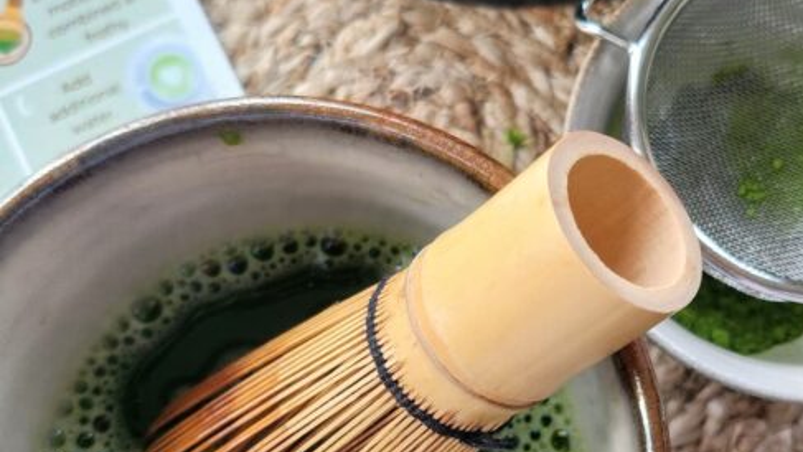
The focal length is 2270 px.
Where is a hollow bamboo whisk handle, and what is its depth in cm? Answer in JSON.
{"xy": [541, 282], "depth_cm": 31.0}
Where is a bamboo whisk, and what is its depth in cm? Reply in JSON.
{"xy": [416, 375], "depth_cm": 34.6}
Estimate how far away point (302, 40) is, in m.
0.466
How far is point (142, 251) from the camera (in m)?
0.386
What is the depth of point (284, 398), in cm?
37.5
